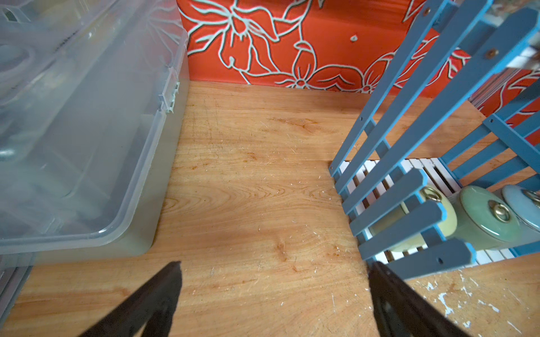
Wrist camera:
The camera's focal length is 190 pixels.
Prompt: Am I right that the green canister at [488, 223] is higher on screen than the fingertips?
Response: yes

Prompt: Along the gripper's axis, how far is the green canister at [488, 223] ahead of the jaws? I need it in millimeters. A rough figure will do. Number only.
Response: 126

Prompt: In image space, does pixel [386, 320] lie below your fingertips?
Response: yes

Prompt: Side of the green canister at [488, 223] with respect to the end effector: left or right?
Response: right

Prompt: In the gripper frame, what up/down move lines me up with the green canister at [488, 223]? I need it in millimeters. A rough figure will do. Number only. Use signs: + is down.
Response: 93

